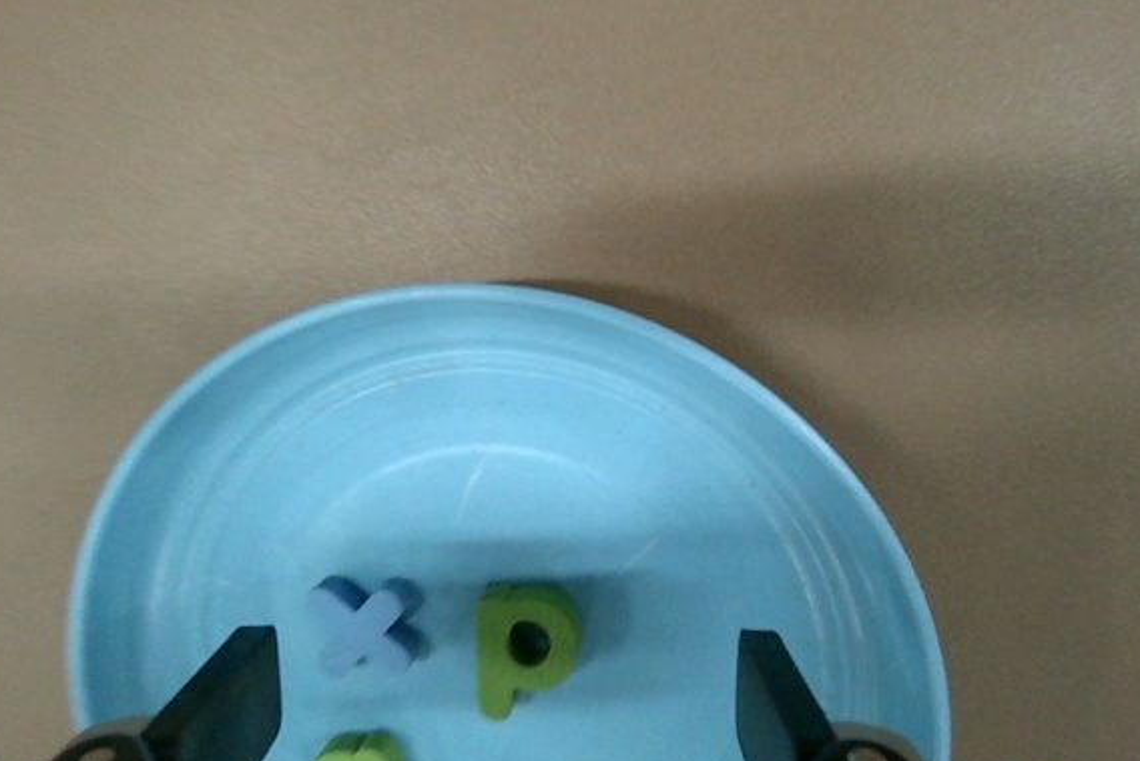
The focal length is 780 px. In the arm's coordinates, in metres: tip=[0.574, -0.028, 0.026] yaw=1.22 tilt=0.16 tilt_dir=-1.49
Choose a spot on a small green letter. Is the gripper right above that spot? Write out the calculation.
Small green letter: at (530, 621)
Where the gripper would land: (522, 634)
Offset right in the image: about 0.001 m
Offset up in the image: about 0.000 m
Image right, in the arm's axes = (cos(yaw), sin(yaw)) = (cos(1.22), sin(1.22)) = (0.344, 0.939)
Image up, in the arm's axes = (-sin(yaw), cos(yaw)) = (-0.939, 0.344)
Move = offset right * image right + offset up * image up = 0.001 * (0.344, 0.939) + 0.000 * (-0.939, 0.344) = (0.000, 0.001) m
New position = tip + move = (0.574, -0.028) + (0.000, 0.001) = (0.574, -0.027) m
Length of the move = sqrt(0.000^2 + 0.001^2) = 0.001 m
Lined up (within 0.02 m)? 0.001 < 0.02, so yes
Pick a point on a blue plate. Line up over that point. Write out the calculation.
Blue plate: at (450, 438)
Where the gripper would land: (522, 634)
Offset right in the image: about -0.017 m
Offset up in the image: about 0.044 m
Image right, in the arm's axes = (cos(yaw), sin(yaw)) = (cos(1.22), sin(1.22)) = (0.344, 0.939)
Image up, in the arm's axes = (-sin(yaw), cos(yaw)) = (-0.939, 0.344)
Move = offset right * image right + offset up * image up = -0.017 * (0.344, 0.939) + 0.044 * (-0.939, 0.344) = (-0.047, -0.001) m
New position = tip + move = (0.574, -0.028) + (-0.047, -0.001) = (0.527, -0.029) m
Length of the move = sqrt((-0.047)^2 + (-0.001)^2) = 0.047 m
Lined up before the move (within 0.02 m)? 0.047 >= 0.02, so no
